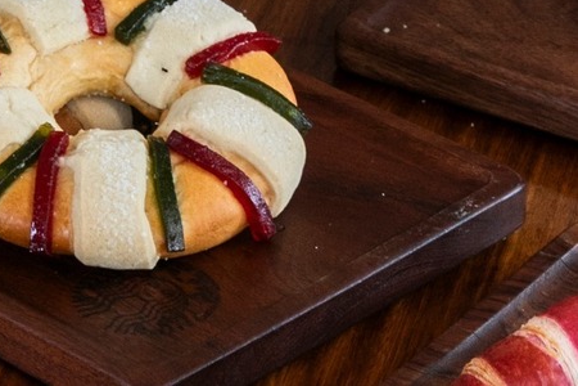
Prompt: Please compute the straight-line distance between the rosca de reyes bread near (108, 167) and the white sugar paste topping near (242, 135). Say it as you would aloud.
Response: Five centimetres

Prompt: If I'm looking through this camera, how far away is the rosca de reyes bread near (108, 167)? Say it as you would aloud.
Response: Seventy-nine centimetres

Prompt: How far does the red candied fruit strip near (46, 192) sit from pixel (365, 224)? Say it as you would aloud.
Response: Eleven centimetres

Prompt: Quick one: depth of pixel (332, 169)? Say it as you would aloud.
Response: Eighty-six centimetres

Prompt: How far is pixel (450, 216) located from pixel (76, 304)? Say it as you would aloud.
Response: Thirteen centimetres

